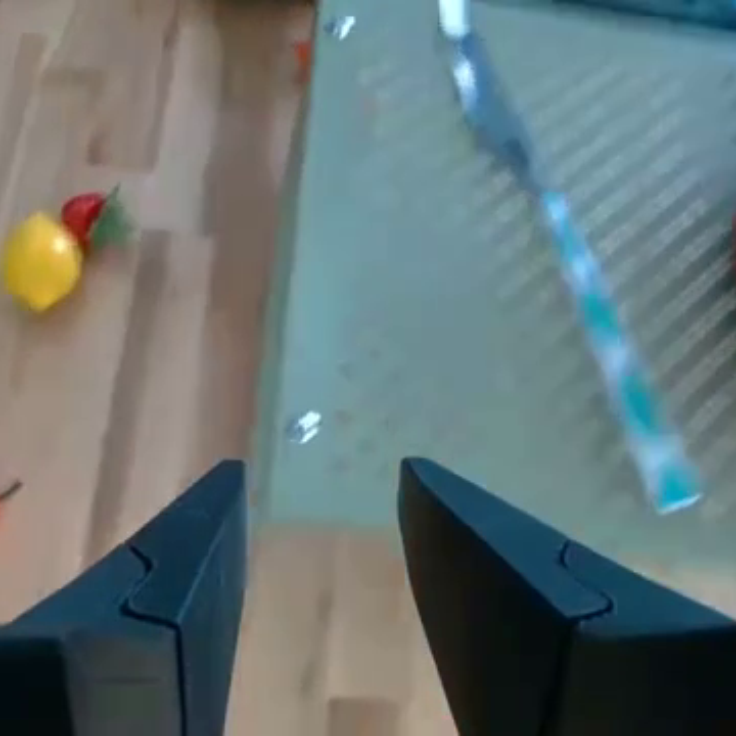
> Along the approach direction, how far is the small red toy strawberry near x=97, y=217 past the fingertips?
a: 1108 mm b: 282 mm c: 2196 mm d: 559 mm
b
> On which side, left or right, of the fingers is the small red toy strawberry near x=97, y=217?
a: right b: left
b
